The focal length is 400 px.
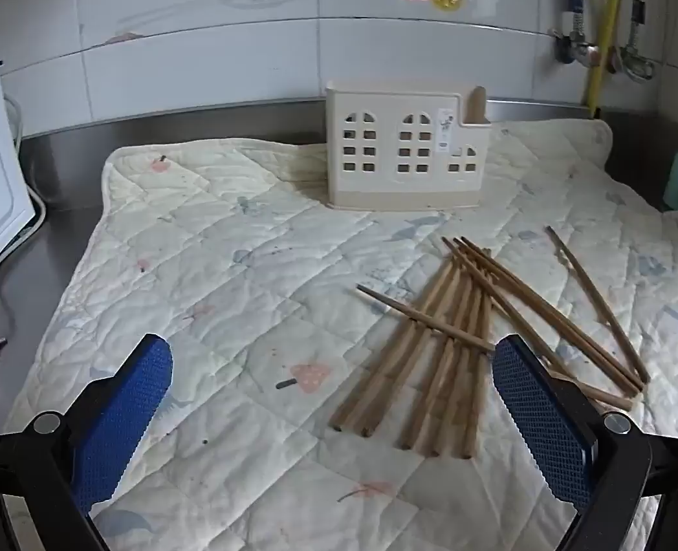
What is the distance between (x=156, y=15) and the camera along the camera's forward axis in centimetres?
39.0

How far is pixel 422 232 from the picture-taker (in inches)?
16.71

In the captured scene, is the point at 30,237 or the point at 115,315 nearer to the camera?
the point at 115,315

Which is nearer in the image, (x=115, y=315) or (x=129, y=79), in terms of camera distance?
(x=115, y=315)

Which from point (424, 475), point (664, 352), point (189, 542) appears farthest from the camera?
point (664, 352)

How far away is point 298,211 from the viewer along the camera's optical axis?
462mm

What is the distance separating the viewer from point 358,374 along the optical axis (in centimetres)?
27.1

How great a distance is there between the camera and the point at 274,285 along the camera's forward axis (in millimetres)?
350

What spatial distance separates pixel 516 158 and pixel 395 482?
497mm

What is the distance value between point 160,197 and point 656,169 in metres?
0.850

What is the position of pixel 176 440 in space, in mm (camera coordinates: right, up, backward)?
(-100, -107, -221)

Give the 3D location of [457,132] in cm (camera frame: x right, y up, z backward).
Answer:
(13.5, 15.8, -41.4)

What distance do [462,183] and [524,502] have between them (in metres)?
0.364

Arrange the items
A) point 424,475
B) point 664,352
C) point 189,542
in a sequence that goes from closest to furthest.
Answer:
point 189,542, point 424,475, point 664,352

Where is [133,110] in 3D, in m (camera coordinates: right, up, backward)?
(-0.285, 0.220, -0.462)

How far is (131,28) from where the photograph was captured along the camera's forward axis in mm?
392

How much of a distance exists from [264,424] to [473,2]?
553 mm

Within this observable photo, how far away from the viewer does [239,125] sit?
478mm

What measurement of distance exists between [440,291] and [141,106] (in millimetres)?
449

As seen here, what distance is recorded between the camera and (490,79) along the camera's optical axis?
500 mm

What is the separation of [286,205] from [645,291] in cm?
42.3

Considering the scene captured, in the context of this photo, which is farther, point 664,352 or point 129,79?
point 129,79

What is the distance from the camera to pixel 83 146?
46.4 centimetres
